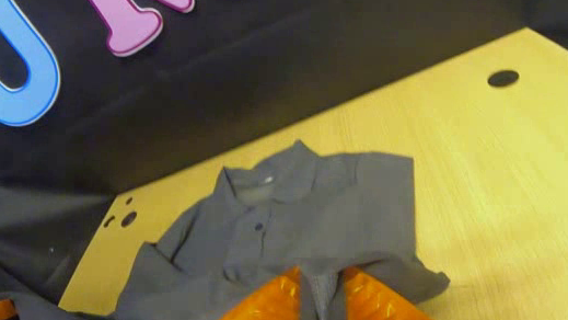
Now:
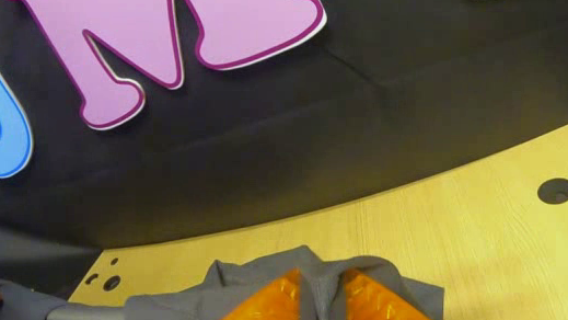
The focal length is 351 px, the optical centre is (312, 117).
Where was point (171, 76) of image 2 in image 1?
[184, 1]
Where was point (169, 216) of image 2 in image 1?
[180, 138]
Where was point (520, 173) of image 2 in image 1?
[473, 70]
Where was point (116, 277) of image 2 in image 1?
[133, 213]
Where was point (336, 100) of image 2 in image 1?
[313, 13]
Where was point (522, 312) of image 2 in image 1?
[485, 160]
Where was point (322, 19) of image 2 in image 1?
out of view
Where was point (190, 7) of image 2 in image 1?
out of view
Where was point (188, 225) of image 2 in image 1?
[197, 146]
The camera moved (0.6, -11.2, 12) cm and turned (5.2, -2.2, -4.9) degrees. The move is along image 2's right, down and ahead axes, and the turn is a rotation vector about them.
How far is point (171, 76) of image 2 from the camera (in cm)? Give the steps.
In image 1: (184, 1)
Lens distortion: too large to triangulate
Estimated depth ≈ 38.8 cm
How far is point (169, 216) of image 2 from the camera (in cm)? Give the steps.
In image 1: (180, 138)
Lens distortion: too large to triangulate
Estimated depth ≈ 57.4 cm
